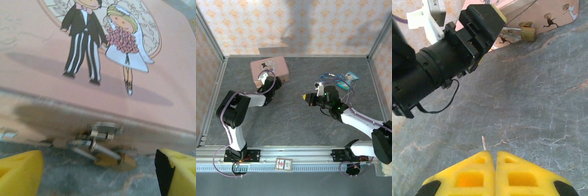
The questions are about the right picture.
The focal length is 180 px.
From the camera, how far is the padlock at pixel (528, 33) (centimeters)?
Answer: 32.1
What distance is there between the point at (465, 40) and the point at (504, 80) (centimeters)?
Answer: 13.4
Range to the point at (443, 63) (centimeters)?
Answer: 24.5
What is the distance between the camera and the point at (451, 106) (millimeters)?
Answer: 453
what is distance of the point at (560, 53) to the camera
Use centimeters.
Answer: 28.4
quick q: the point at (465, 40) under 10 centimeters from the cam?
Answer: No.
